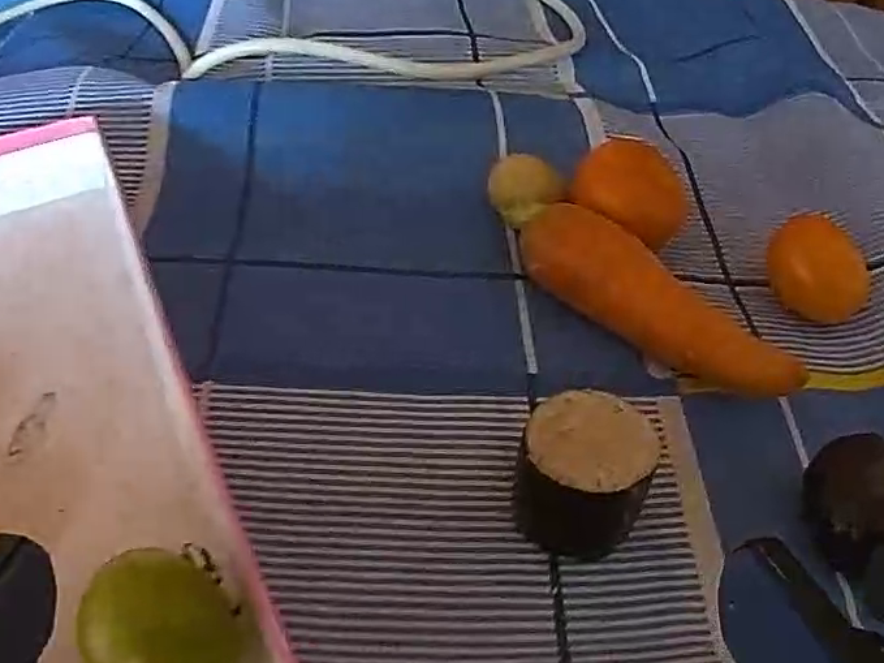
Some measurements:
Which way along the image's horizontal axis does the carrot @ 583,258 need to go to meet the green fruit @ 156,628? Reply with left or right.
left

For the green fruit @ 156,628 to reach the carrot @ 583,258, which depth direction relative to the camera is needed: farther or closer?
farther

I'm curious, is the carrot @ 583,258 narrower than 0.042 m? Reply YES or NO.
YES

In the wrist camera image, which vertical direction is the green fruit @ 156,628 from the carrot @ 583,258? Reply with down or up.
down

